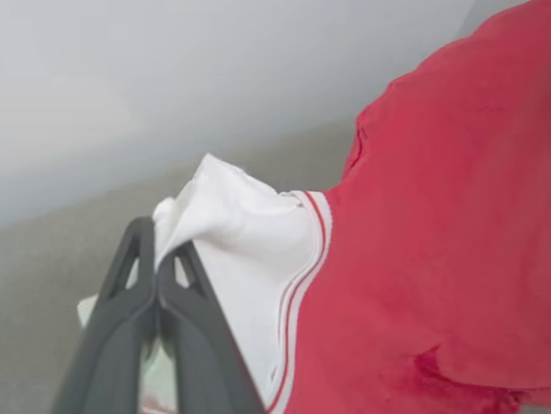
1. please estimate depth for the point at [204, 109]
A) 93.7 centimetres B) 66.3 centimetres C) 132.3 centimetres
B
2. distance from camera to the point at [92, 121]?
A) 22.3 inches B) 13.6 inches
A
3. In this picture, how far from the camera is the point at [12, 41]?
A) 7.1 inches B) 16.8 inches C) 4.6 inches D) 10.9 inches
B
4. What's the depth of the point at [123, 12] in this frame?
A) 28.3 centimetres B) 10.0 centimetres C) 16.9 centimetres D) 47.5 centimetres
D
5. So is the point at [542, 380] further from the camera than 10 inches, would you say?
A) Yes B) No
A
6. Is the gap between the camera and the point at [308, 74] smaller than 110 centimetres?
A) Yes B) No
A
